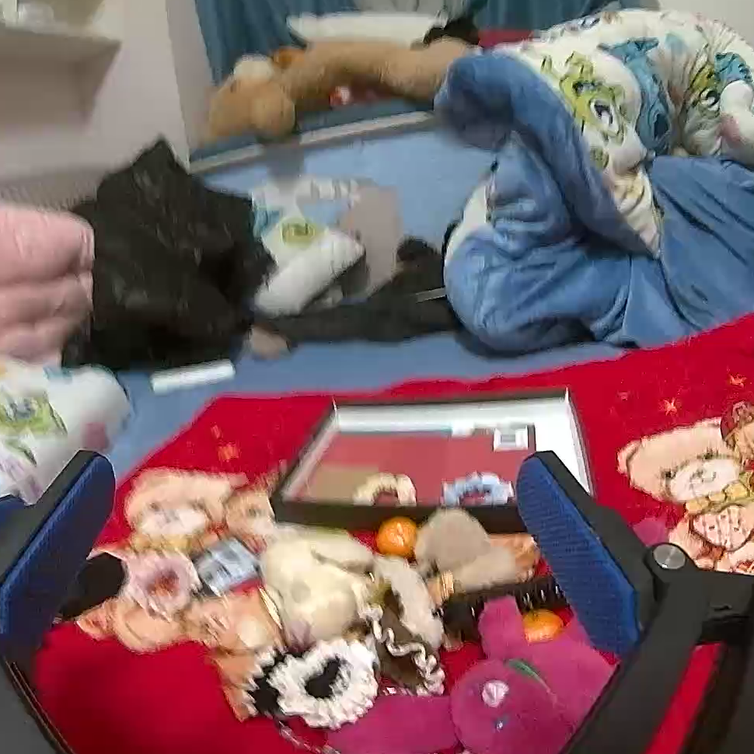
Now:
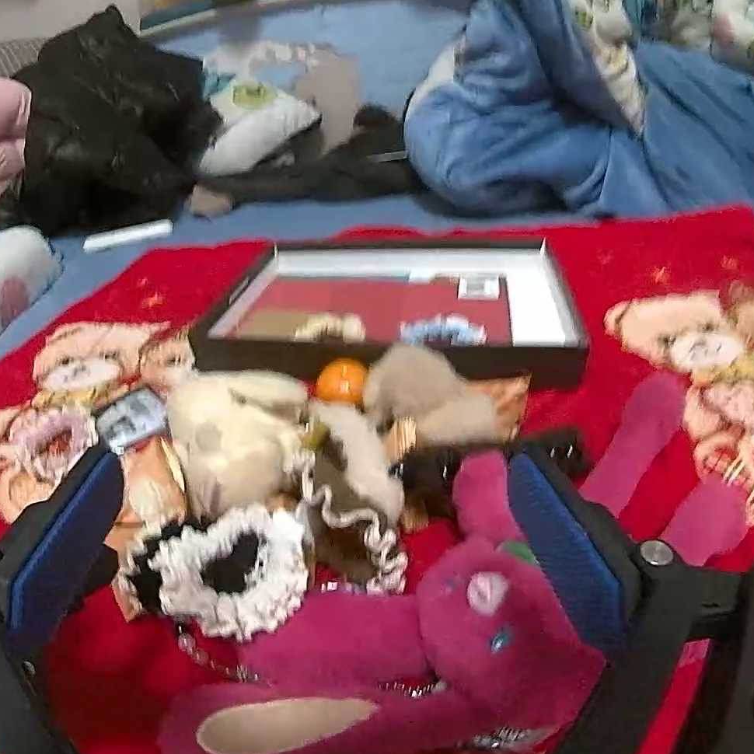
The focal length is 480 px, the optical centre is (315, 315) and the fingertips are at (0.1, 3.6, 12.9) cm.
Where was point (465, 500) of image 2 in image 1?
[486, 632]
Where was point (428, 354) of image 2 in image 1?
[465, 517]
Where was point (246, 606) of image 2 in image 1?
[336, 707]
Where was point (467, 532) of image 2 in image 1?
[487, 654]
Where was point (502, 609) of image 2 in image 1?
[503, 704]
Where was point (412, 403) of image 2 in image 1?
[451, 561]
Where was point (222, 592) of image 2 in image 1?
[318, 698]
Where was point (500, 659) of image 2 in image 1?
[503, 734]
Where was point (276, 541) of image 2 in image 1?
[353, 663]
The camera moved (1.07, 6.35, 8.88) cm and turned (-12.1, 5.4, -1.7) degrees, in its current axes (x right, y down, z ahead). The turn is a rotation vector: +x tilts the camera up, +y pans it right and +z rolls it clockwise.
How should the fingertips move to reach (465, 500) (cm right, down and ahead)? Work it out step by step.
In image 1: (486, 632)
Lens distortion: too large to triangulate
Depth by eye ≈ 19.5 cm
Right of the camera ≈ 6.7 cm
Down from the camera ≈ 8.3 cm
From the fingertips = (right, down, depth) - fingertips = (6.7, 8.3, 19.5) - (0.1, 3.6, 12.9) = (6.6, 4.7, 6.6) cm
Would closing now pinch that exact spot? no
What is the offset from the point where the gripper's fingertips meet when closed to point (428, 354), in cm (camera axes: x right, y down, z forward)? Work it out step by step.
In image 1: (465, 517)
Lens distortion: too large to triangulate
Depth by eye ≈ 28.5 cm
Right of the camera ≈ 6.9 cm
Down from the camera ≈ 2.3 cm
From the fingertips = (right, down, depth) - fingertips = (6.9, 2.3, 28.5) - (0.1, 3.6, 12.9) = (6.8, -1.3, 15.6) cm
Would closing now pinch that exact spot? no
